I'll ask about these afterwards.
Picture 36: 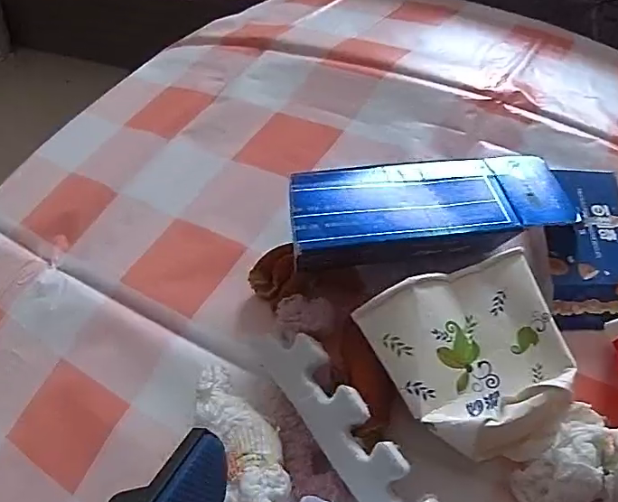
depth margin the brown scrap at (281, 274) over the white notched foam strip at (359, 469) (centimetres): 8
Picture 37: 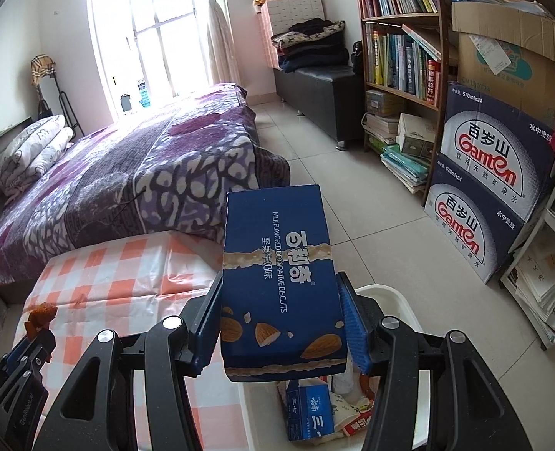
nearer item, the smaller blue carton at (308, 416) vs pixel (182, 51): smaller blue carton at (308, 416)
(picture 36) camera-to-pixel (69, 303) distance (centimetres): 31
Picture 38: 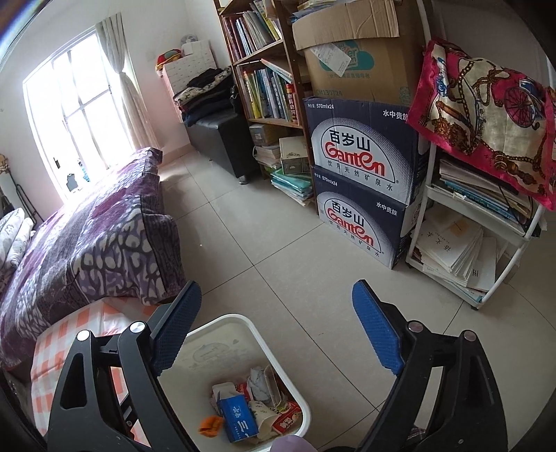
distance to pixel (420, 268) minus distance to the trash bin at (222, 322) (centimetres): 21
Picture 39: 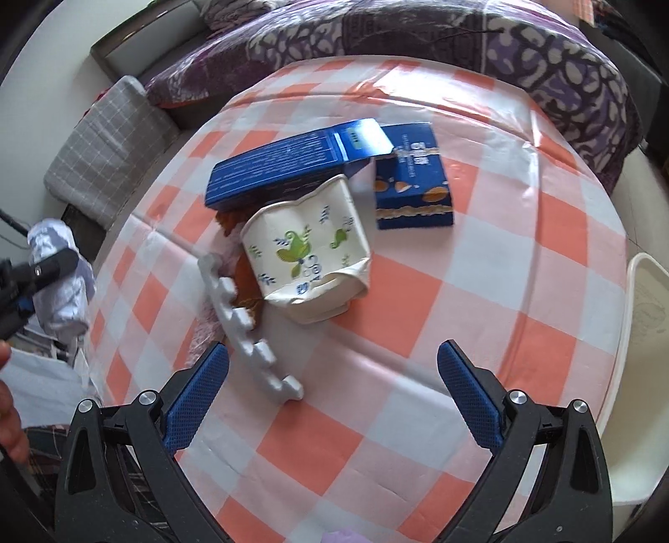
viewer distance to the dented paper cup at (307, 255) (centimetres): 17
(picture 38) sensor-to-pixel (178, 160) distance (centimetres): 208
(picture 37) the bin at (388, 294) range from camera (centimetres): 28
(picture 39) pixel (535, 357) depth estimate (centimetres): 12
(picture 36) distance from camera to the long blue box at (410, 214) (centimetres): 25
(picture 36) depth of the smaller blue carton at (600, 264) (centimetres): 26
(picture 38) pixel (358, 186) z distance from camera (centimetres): 56
